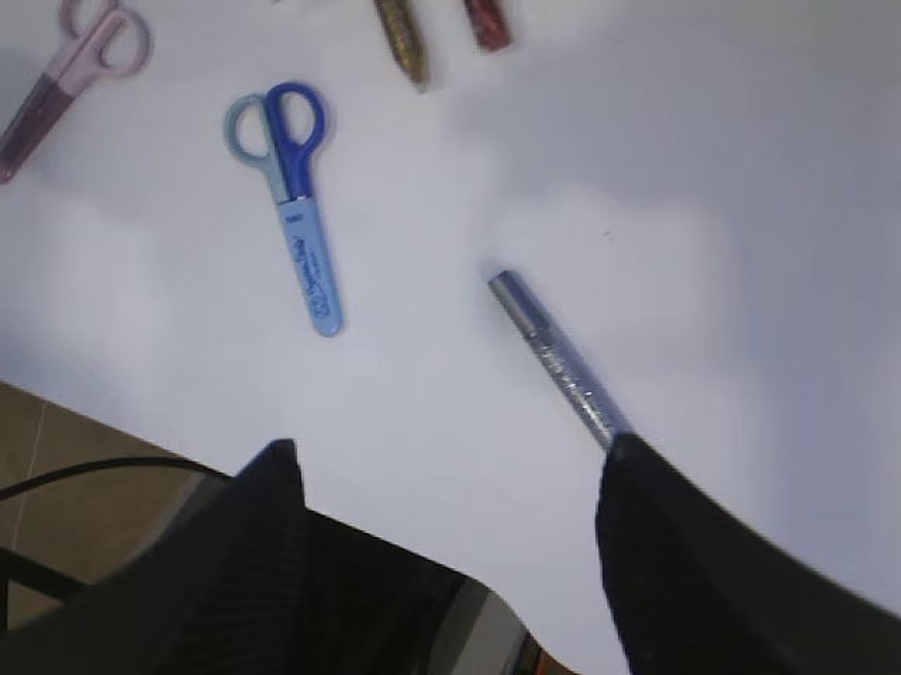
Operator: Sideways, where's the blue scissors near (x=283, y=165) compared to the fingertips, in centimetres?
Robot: It's 7.4 centimetres left.
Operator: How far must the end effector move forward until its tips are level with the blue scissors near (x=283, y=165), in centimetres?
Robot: Estimated 23.3 centimetres.
